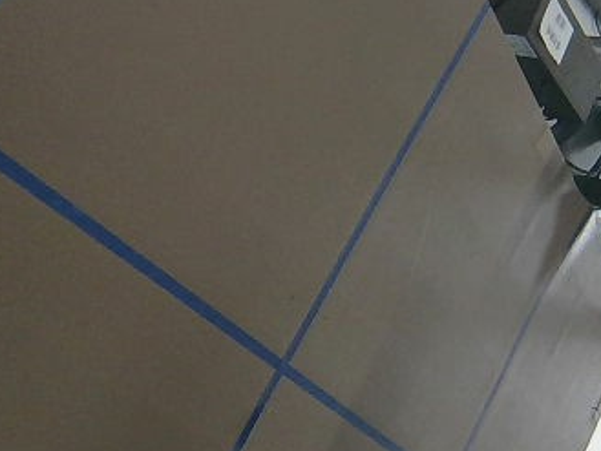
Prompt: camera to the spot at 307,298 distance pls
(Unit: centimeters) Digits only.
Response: 72.5

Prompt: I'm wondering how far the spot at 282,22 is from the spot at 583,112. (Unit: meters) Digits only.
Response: 0.645

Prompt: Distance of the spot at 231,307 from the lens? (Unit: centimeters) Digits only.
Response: 65.4

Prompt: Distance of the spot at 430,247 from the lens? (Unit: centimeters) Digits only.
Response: 85.1

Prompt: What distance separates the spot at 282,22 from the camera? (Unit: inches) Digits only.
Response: 24.2

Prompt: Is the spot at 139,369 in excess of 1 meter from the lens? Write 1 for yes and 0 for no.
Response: 0

